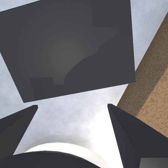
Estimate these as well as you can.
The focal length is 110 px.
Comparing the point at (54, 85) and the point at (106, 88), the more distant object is the point at (106, 88).
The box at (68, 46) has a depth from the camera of 124 millimeters.
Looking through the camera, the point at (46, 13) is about 113 millimeters away.
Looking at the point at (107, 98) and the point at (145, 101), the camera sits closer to the point at (145, 101).
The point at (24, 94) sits 147 millimeters from the camera.
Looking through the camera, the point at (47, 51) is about 127 millimeters away.
